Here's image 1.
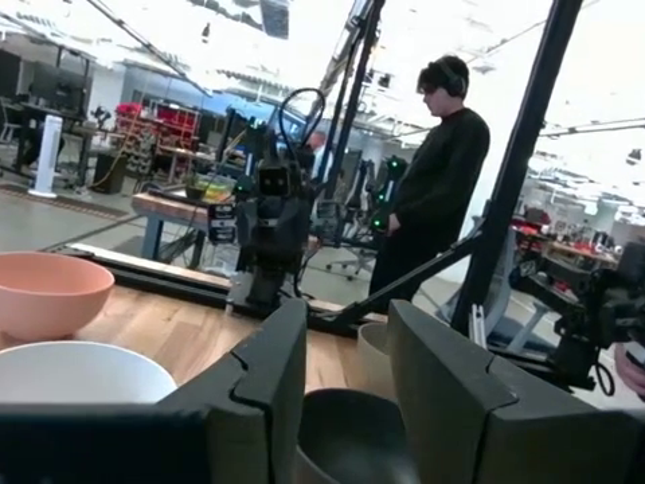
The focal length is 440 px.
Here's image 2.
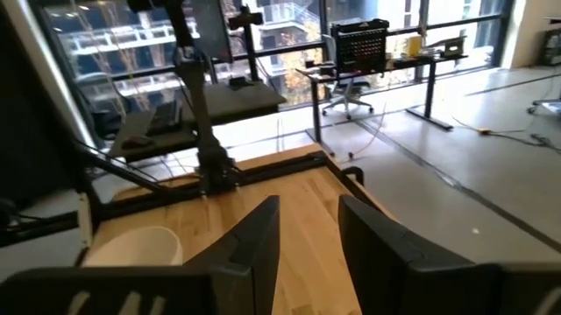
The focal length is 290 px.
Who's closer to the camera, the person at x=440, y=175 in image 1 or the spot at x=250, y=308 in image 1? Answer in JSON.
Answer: {"result": "spot at x=250, y=308 in image 1"}
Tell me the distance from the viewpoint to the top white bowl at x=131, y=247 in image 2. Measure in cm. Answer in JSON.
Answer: {"result_cm": 48.9}
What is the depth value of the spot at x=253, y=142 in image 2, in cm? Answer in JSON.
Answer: {"result_cm": 341.0}
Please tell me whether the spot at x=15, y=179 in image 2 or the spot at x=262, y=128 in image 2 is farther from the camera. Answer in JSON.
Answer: {"result": "spot at x=262, y=128 in image 2"}
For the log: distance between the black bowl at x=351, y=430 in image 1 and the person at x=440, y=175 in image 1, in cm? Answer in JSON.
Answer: {"result_cm": 135.5}
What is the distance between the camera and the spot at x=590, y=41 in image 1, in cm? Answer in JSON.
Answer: {"result_cm": 393.6}
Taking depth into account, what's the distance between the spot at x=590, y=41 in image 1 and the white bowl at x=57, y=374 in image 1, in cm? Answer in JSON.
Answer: {"result_cm": 484.2}
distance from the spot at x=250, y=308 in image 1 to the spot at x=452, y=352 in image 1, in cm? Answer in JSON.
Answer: {"result_cm": 69.6}
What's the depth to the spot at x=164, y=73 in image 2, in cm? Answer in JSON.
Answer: {"result_cm": 364.4}
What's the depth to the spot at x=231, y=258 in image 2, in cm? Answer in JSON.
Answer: {"result_cm": 6.0}
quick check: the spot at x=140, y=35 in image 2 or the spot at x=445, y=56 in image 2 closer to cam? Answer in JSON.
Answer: {"result": "spot at x=445, y=56 in image 2"}
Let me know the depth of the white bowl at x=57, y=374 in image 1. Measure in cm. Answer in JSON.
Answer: {"result_cm": 36.3}
